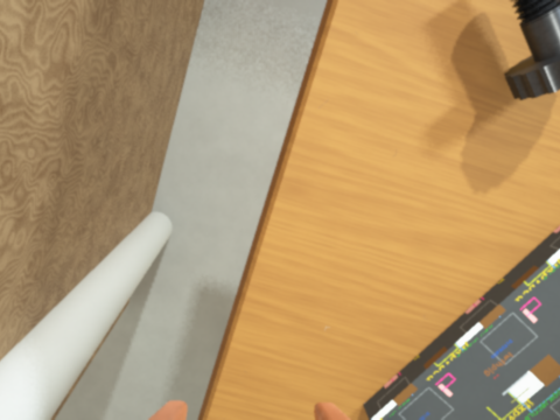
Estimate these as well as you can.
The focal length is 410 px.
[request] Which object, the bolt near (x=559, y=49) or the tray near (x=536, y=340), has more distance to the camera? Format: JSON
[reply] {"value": "tray"}
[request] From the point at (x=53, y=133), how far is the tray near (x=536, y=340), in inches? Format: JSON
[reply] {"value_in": 16.6}
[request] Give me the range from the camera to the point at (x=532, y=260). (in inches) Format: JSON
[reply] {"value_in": 8.2}
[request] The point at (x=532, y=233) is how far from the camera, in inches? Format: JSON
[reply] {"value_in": 8.3}
